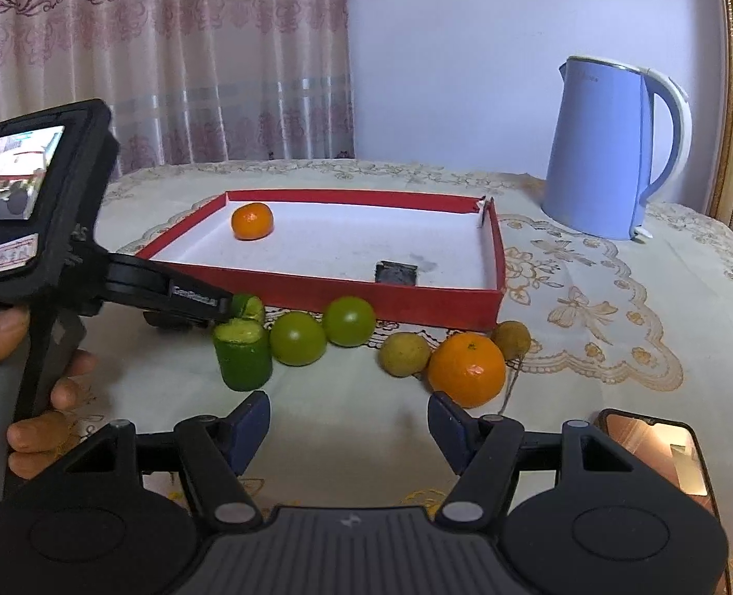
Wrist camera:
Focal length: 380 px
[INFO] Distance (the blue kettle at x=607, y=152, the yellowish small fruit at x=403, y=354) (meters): 0.383
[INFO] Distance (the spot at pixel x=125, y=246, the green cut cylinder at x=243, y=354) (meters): 0.318
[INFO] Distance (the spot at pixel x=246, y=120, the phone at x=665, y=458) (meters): 1.241
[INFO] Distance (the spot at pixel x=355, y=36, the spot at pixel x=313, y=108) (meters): 0.319
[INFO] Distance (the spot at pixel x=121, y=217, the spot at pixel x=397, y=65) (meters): 1.041
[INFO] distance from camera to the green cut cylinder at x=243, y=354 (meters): 0.214
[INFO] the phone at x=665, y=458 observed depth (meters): 0.155
